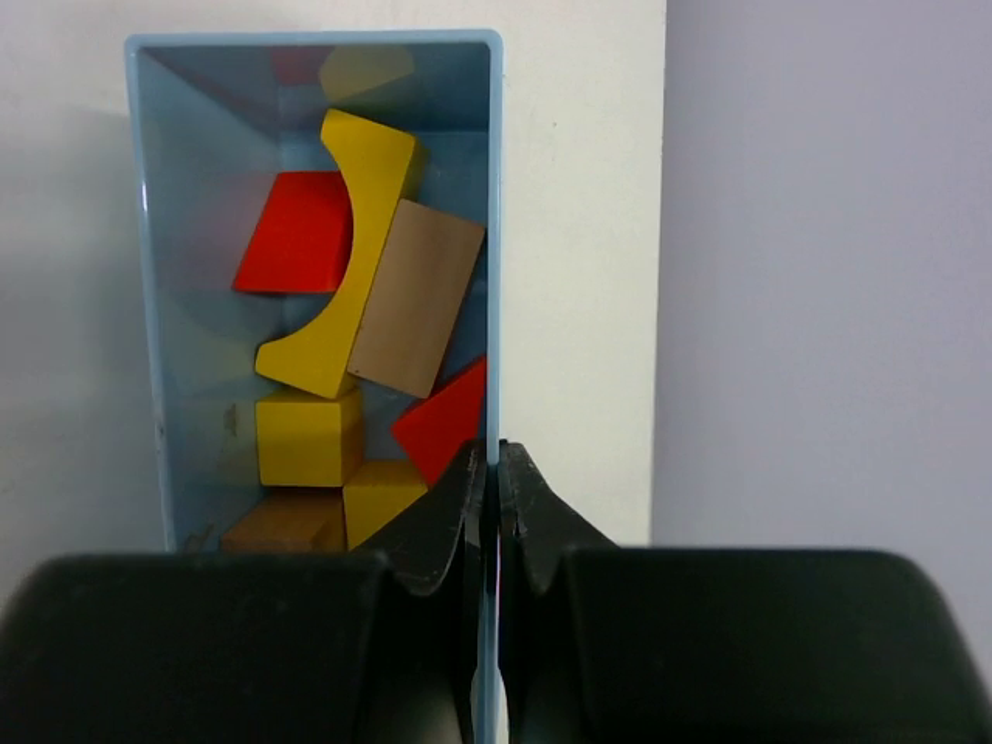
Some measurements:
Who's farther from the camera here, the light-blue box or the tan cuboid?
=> tan cuboid
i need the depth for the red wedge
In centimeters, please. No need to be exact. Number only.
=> 17
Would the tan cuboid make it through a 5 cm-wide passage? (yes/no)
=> Yes
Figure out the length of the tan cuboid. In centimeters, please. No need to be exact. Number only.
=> 5
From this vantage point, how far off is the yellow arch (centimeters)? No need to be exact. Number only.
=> 17
